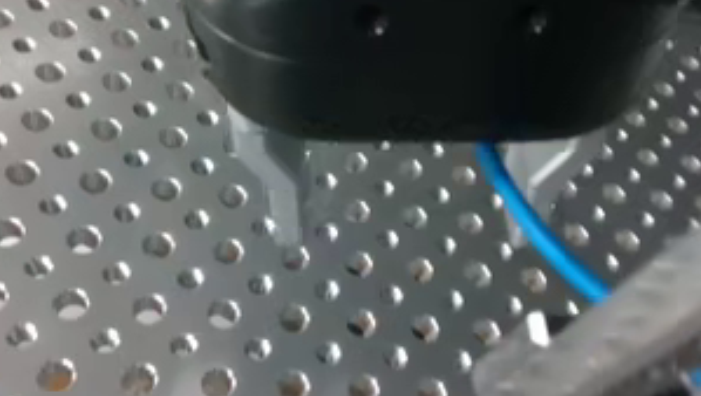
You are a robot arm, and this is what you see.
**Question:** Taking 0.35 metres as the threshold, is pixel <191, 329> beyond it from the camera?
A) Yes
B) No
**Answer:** B)

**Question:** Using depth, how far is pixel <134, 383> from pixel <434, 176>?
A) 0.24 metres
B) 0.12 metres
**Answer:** B)

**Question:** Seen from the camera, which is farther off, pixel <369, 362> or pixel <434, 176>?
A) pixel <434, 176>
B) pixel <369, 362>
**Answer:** A)

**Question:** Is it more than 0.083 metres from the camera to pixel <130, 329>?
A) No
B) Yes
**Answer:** B)

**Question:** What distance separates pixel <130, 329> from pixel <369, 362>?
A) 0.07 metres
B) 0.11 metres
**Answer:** A)

